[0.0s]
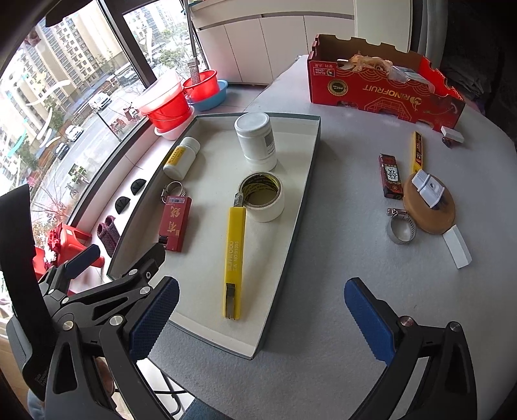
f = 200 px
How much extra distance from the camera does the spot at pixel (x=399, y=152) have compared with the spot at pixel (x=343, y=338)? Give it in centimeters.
7.4 centimetres
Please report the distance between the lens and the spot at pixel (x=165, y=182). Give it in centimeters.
26.6 centimetres
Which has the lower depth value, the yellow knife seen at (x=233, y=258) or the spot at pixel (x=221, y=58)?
the yellow knife seen at (x=233, y=258)
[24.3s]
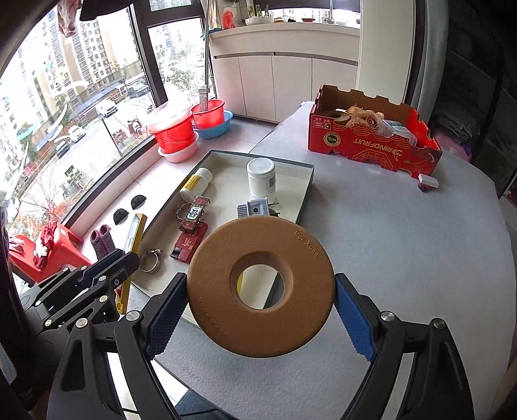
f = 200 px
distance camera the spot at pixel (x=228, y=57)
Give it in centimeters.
111.6 centimetres
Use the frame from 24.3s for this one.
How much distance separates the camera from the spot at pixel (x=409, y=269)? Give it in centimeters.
22.8 centimetres
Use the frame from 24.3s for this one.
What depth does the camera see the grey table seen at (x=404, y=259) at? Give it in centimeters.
24.0 centimetres
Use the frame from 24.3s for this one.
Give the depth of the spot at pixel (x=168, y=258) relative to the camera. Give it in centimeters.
27.3 centimetres
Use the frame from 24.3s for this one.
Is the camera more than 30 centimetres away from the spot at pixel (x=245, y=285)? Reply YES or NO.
NO
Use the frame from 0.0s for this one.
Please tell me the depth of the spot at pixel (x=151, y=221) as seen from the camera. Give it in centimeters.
24.9 centimetres
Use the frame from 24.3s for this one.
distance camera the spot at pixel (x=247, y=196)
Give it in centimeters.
32.9 centimetres
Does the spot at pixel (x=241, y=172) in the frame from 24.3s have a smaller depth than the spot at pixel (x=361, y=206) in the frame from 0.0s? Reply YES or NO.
NO
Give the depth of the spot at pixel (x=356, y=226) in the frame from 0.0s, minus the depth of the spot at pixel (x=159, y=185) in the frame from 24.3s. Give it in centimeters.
-101.3 centimetres
